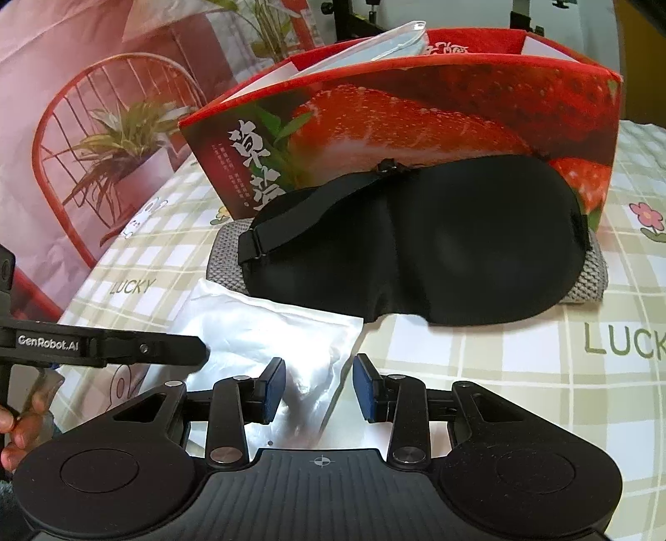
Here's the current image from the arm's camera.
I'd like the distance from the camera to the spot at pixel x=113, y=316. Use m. I'd estimate 0.296 m.
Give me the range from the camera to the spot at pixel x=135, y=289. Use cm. Roughly 31.4 cm from the viewpoint.
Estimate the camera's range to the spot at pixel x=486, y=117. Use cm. I'd say 12.9 cm.
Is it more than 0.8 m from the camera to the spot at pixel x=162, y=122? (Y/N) N
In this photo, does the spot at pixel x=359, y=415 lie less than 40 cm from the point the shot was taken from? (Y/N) Y
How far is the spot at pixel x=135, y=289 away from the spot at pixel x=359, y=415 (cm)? My estimate is 29.2 cm.
